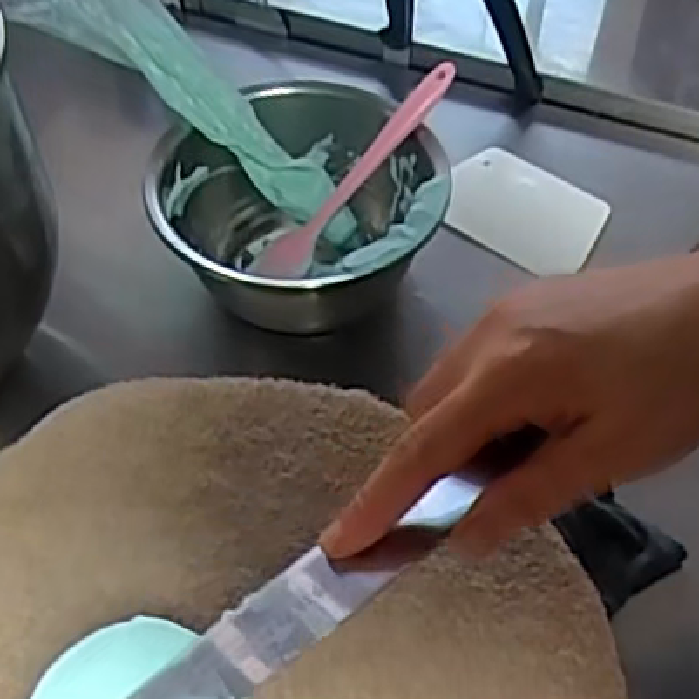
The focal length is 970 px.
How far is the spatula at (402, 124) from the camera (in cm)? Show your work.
Endpoints: (456, 67), (258, 276)
True size ~ 18.9 cm
Size in the image = sqrt((456 - 258)**2 + (276 - 67)**2) = 288 px
Distance = focal length * true size / size in the image = 970 * 18.9 / 288 = 63.7 cm
